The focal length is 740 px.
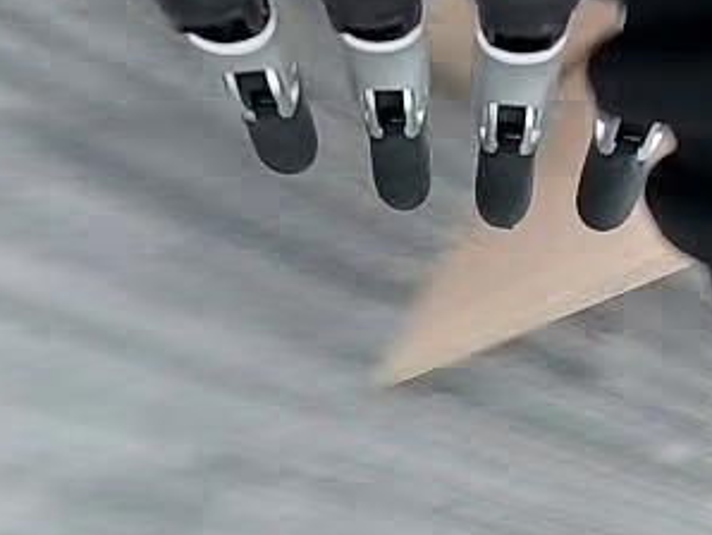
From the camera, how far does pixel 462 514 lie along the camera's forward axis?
0.721m

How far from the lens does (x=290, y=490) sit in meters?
0.644

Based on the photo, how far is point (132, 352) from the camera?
0.622 m

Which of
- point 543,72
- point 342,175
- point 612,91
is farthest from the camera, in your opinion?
point 342,175

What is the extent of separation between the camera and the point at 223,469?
62.3cm

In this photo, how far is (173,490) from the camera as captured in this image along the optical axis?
599 mm

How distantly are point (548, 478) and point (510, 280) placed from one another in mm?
327

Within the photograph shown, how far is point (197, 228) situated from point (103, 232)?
0.075 meters

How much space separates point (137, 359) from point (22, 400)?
0.086 metres

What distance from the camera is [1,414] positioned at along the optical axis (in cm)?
56.5

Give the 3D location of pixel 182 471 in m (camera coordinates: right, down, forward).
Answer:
(-0.138, 0.164, 0.608)

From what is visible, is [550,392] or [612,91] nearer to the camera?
[612,91]

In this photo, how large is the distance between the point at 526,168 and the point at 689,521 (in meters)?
0.869

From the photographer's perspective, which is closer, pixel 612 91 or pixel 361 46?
pixel 612 91

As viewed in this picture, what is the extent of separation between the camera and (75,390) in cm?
59.3

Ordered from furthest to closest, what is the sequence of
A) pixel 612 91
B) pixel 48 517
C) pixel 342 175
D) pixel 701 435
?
pixel 701 435 → pixel 342 175 → pixel 48 517 → pixel 612 91

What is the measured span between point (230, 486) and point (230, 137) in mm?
312

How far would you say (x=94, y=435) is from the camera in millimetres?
588

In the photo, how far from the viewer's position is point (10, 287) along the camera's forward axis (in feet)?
1.962

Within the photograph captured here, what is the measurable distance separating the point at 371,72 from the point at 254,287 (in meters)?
0.532

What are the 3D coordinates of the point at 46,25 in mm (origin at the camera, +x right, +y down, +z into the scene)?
(-238, -184, 680)

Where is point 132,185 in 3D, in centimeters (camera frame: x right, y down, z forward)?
(-17.8, -6.3, 66.8)

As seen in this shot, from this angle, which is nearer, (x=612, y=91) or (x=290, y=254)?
(x=612, y=91)
